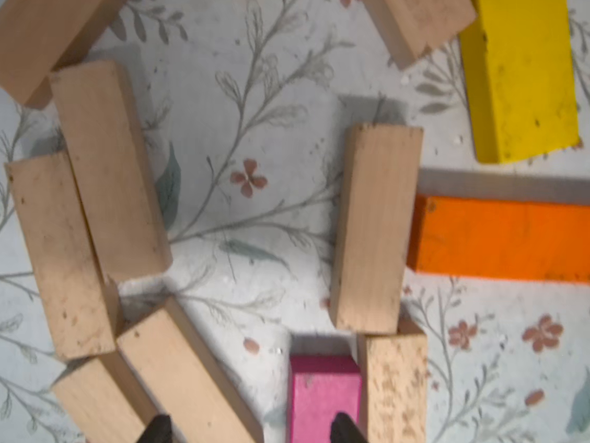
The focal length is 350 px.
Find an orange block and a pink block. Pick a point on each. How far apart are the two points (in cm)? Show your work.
Orange block: at (473, 237), depth ≈ 13.2 cm
Pink block: at (326, 383), depth ≈ 14.3 cm
Offset across the image ≈ 7.6 cm
Depth offset = 14.3 − 13.2 = 1.1 cm
Straight-line distance = √(offset across the image² + depth offset²) = √(7.6² + 1.1²) = 7.7 cm
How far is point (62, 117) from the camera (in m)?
0.12
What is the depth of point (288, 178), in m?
0.14
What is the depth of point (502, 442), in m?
0.16
